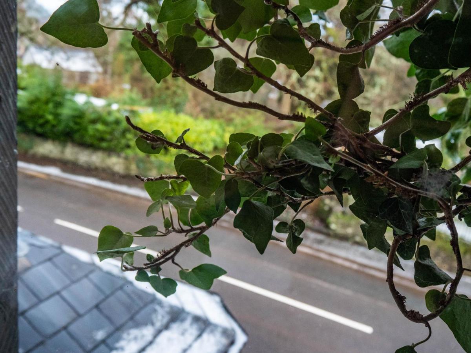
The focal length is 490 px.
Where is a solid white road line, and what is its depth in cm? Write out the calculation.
Location: (249, 286)
Edge pixels: (53, 221), (371, 331)
Size in the image = √((371 - 53)² + (331 - 221)²) = 336 px
Real size ≈ 330.0 cm
Distance = focal length × real size / size in the image = 490 × 330.0 / 336 = 481.2 cm
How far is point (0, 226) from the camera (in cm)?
406.9
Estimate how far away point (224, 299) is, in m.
4.68
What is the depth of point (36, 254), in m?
5.49
